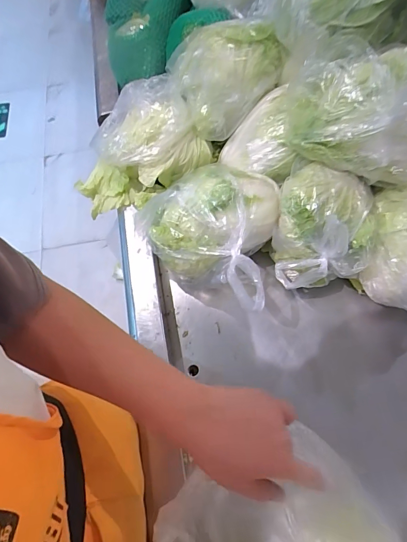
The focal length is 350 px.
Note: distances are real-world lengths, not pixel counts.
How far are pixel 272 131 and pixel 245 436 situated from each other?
0.471 metres

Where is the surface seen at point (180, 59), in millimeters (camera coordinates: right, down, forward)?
(-43, -396, 653)

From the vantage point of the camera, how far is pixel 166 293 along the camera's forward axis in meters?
0.649

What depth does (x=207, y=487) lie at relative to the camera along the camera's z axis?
15.84 inches

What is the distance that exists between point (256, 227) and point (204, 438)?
322 millimetres

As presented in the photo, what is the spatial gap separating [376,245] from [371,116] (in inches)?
6.75

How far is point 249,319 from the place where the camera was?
600 mm

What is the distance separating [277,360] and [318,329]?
8.7 centimetres

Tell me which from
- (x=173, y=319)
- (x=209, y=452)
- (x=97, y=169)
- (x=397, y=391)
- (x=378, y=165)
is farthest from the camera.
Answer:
(x=97, y=169)

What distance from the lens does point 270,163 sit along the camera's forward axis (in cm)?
60.4

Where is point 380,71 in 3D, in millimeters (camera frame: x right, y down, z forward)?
(231, -260, 456)

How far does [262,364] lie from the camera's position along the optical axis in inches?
22.05

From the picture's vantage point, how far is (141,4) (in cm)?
128.8

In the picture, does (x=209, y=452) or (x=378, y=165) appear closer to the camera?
(x=209, y=452)

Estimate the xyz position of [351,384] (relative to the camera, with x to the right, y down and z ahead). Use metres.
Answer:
(0.227, 0.174, 0.536)

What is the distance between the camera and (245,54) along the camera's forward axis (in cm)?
60.4

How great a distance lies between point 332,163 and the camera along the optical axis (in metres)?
0.498

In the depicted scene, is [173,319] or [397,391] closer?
[397,391]

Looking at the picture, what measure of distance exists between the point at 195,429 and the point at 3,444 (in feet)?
0.520

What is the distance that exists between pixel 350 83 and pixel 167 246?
342 millimetres

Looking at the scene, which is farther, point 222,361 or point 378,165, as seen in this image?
point 222,361

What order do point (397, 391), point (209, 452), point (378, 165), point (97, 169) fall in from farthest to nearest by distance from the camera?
point (97, 169)
point (397, 391)
point (378, 165)
point (209, 452)

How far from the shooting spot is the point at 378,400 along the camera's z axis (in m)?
0.528
